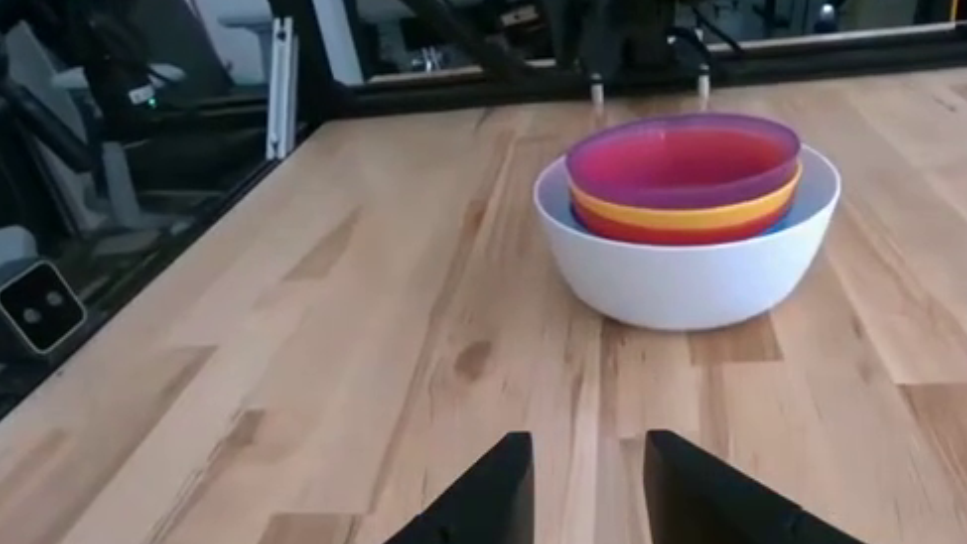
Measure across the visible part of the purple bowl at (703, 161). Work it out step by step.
True size ≈ 11.9 cm
Edges: (568, 167), (797, 156)
Size in pixels = √((797 − 568)² + (167 − 156)²) = 229 px
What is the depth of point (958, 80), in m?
0.62
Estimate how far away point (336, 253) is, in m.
0.47
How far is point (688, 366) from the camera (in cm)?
31.7
